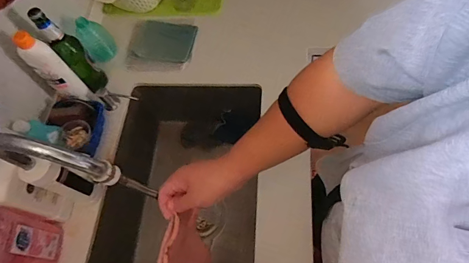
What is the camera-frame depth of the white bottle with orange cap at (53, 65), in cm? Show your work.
Edge pixels: (16, 31), (85, 100)
Actual size across the line of sight ≈ 21.4 cm
Apparent size = √((85 - 16)² + (100 - 31)²) = 98 px
Focal length ≈ 340 px
Depth = focal length · actual size / apparent size = 340 · 21.4 / 98 = 74.2 cm
